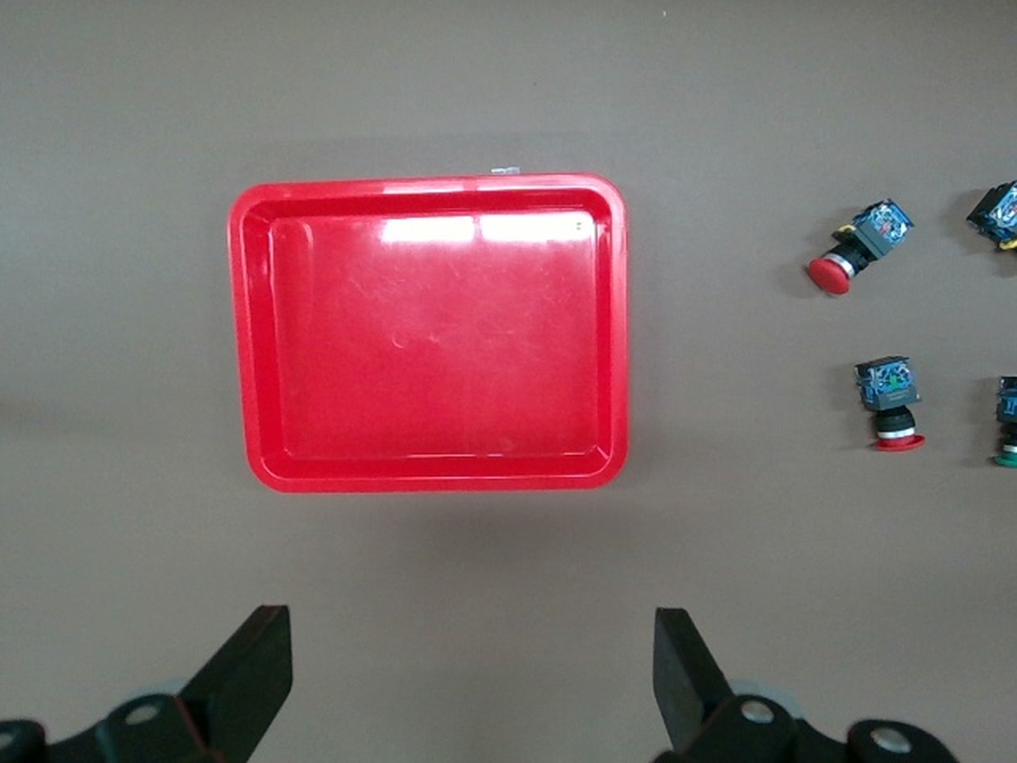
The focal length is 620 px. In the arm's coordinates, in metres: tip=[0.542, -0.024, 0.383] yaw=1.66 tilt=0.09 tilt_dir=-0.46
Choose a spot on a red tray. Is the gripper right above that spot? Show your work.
Red tray: pixel (433, 325)
Where the gripper would land: (522, 386)
Offset right in the picture ~ -0.077 m
Offset up in the picture ~ 0.057 m
Picture right, in the arm's axes = (cos(yaw), sin(yaw)) = (cos(1.66), sin(1.66)) = (-0.089, 0.996)
Picture up, in the arm's axes = (-sin(yaw), cos(yaw)) = (-0.996, -0.089)
Move = offset right * picture right + offset up * picture up = -0.077 * (-0.089, 0.996) + 0.057 * (-0.996, -0.089) = (-0.050, -0.082) m
Goal = tip + move = (0.542, -0.024) + (-0.050, -0.082) = (0.492, -0.106) m
Distance to move = sqrt((-0.050)**2 + (-0.082)**2) = 0.096 m
Lined up (within 0.02 m)? 0.096 >= 0.02, so no
